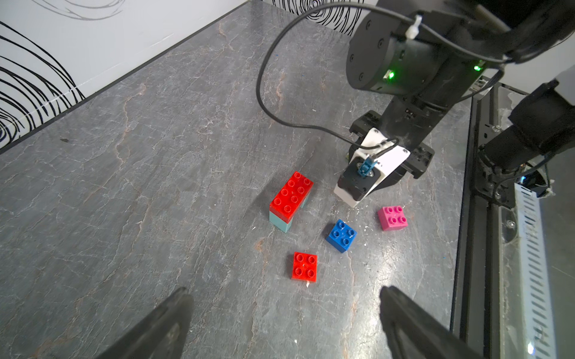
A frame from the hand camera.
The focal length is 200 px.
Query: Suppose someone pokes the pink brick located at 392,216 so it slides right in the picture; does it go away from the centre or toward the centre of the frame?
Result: away from the centre
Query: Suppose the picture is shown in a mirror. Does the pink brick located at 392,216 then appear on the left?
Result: yes
